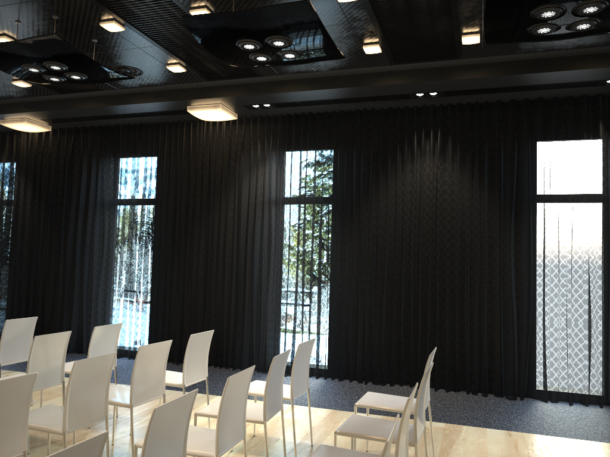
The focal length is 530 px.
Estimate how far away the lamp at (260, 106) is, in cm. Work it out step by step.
Edge pixels: (245, 107), (276, 105)
Real size ≈ 40.5 cm
Apparent size = √((276 - 245)² + (107 - 105)²) = 31 px
Depth = focal length × real size / apparent size = 530 × 40.5 / 31 = 692.4 cm
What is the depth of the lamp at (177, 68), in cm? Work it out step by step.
Edge pixels: (166, 67), (185, 67)
Real size ≈ 21.8 cm
Apparent size = 185 - 166 = 19 px
Depth = focal length × real size / apparent size = 530 × 21.8 / 19 = 608.1 cm
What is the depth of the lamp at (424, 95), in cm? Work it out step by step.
Edge pixels: (413, 95), (438, 94)
Real size ≈ 29.2 cm
Apparent size = √((438 - 413)² + (95 - 94)²) = 25 px
Depth = focal length × real size / apparent size = 530 × 29.2 / 25 = 619.0 cm
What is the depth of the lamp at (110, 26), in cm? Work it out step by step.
Edge pixels: (99, 22), (124, 29)
Real size ≈ 24.4 cm
Apparent size = √((124 - 99)² + (29 - 22)²) = 26 px
Depth = focal length × real size / apparent size = 530 × 24.4 / 26 = 497.4 cm
